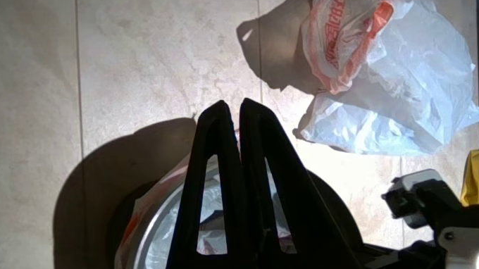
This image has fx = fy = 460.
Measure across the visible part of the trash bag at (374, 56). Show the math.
Physical span ≈ 27.4 cm
Edge pixels: (305, 53), (471, 61)
Span in pixels = √((471 - 305)² + (61 - 53)²) = 166 px
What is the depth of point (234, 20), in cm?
79.0
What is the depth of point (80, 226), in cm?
71.1
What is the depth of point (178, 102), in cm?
75.8
